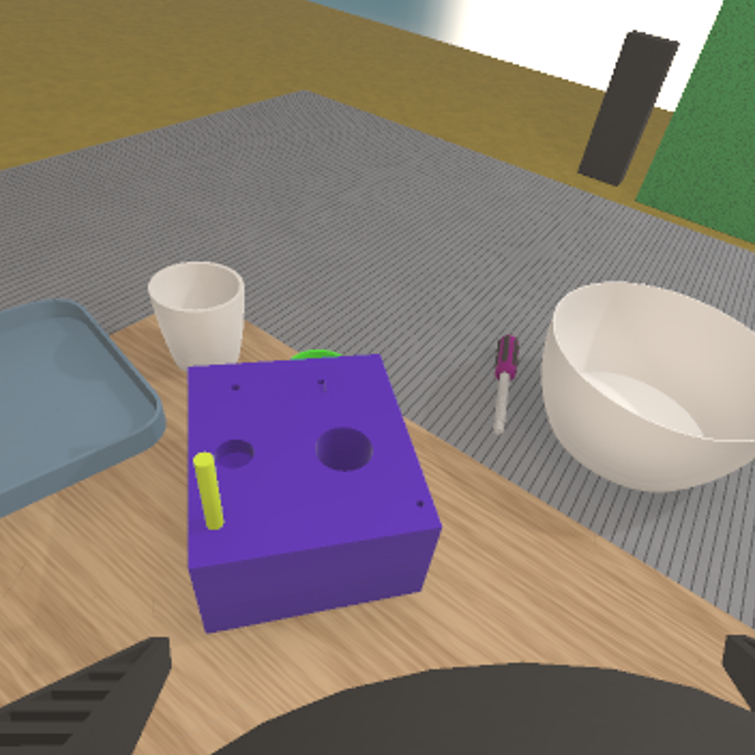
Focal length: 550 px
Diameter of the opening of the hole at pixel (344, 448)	3.6cm
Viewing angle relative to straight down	48 deg
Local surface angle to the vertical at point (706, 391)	22 deg
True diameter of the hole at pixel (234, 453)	2.2cm
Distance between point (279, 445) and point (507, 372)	25.5cm
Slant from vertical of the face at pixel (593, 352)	24 deg
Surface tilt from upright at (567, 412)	14 deg
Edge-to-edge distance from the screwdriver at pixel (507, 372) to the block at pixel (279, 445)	9.9cm
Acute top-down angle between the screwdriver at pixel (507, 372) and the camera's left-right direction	76 deg
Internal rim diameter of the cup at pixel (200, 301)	6.6cm
